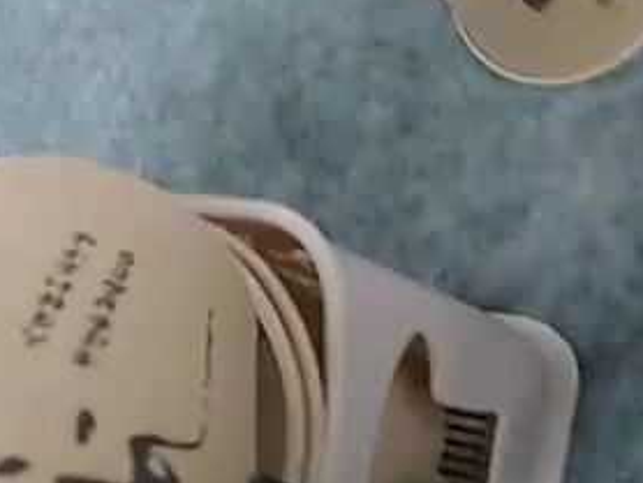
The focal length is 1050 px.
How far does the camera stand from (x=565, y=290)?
0.321 m

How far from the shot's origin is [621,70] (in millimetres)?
321

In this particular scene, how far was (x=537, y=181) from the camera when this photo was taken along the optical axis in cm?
32.9

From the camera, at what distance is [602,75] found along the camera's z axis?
0.322m

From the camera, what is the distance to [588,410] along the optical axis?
0.314 meters

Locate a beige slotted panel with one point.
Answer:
[445,410]

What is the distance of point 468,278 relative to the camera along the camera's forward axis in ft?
1.102

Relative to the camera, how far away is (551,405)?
1.025 feet

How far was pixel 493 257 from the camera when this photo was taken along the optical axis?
0.333 metres
